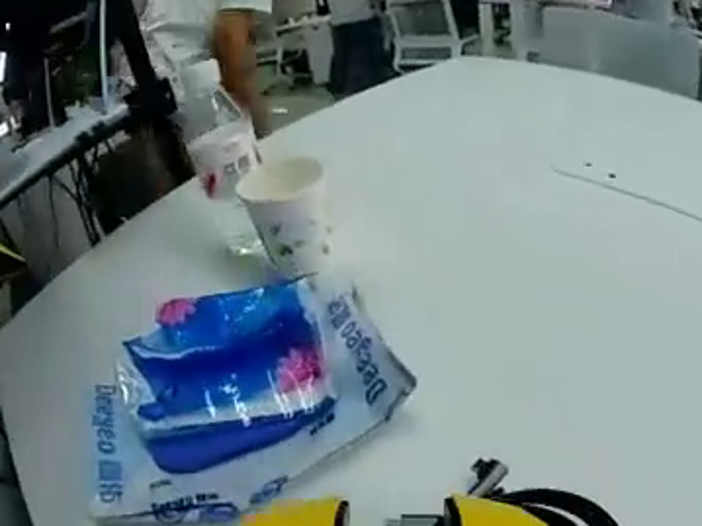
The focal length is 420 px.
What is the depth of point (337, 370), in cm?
24.2
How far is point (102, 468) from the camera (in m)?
0.20
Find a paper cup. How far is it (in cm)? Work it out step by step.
Location: (294, 249)
Endpoints: (252, 222), (326, 213)
Size in pixels = √((326 - 252)² + (222 - 213)²) = 75 px
Physical size ≈ 5.3 cm
Depth = focal length × physical size / size in pixels = 420 × 5.3 / 75 = 29.7 cm
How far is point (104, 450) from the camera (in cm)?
20.4
